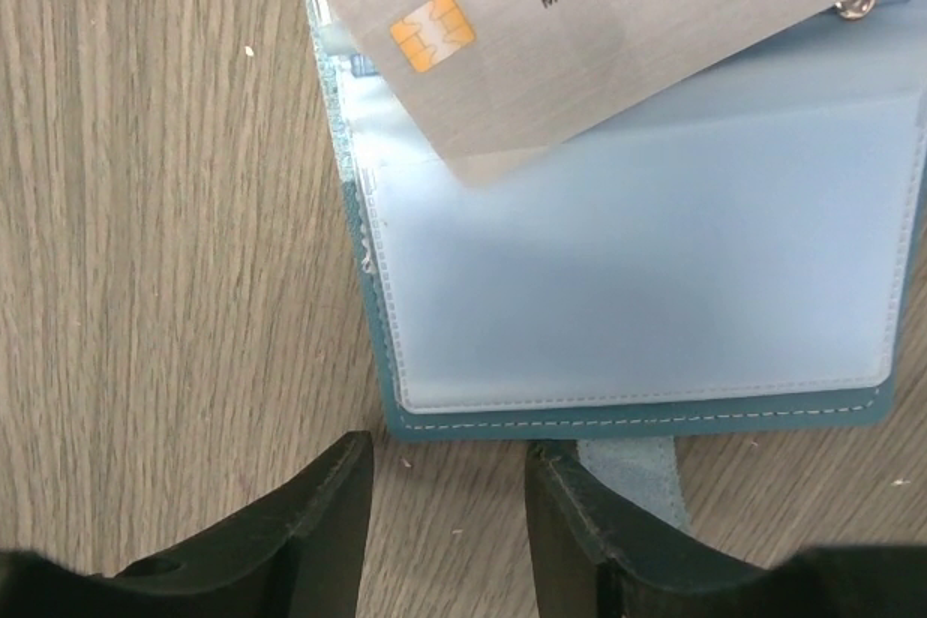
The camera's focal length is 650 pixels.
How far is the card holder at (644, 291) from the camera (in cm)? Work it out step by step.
Real size ≈ 10.0 cm
Edge pixels: (350, 223), (919, 217)
Size in pixels = √((919 − 350)² + (223 − 217)²) = 569 px
Depth = focal length × real size ÷ size in pixels = 650 × 10.0 ÷ 569 = 11.4 cm
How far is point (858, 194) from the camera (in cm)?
10.9
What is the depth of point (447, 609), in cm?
17.7
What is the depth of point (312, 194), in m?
0.128
